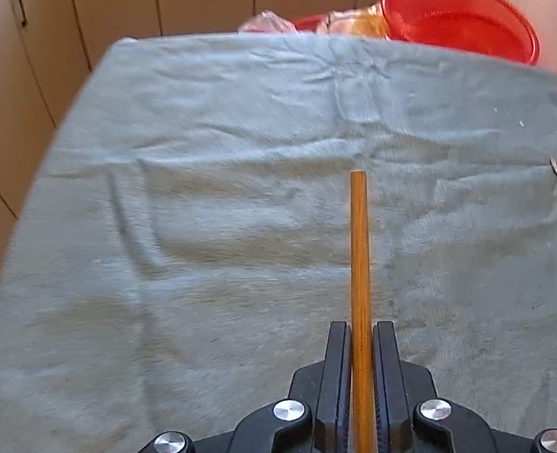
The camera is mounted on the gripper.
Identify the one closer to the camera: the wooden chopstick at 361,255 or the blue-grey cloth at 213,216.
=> The wooden chopstick
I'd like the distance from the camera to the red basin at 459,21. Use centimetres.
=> 75.0 cm
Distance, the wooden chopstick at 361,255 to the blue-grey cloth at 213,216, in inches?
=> 6.8 in
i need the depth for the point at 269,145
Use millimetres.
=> 326 mm
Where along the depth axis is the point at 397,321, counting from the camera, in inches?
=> 9.3 in
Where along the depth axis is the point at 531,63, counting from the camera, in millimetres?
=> 585 mm
